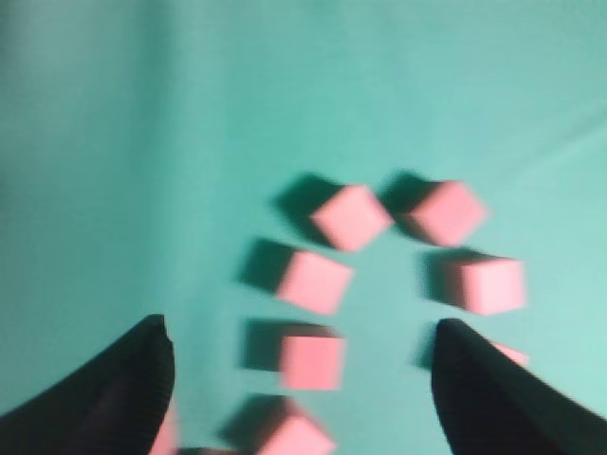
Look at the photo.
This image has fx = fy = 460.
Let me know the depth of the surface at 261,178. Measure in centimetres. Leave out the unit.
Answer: 28.5
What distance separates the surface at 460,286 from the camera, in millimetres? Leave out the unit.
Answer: 299
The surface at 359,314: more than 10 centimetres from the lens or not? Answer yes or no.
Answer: Yes.
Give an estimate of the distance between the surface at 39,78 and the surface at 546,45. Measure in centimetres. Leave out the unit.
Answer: 32.2
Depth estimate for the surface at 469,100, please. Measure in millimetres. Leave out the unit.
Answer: 309
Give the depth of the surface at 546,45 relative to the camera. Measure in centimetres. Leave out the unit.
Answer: 31.8
